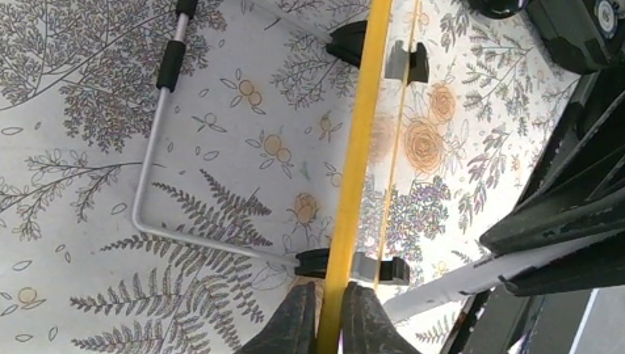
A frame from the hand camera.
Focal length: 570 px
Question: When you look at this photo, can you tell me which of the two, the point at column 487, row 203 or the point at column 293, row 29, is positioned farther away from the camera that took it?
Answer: point at column 487, row 203

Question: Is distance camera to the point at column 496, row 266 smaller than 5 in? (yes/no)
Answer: No.

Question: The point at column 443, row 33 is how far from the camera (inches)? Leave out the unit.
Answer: 17.7

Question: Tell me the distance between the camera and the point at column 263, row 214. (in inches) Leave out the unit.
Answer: 13.4

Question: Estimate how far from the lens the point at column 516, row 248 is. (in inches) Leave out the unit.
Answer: 6.8

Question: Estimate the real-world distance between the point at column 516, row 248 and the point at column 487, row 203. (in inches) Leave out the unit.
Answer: 11.6

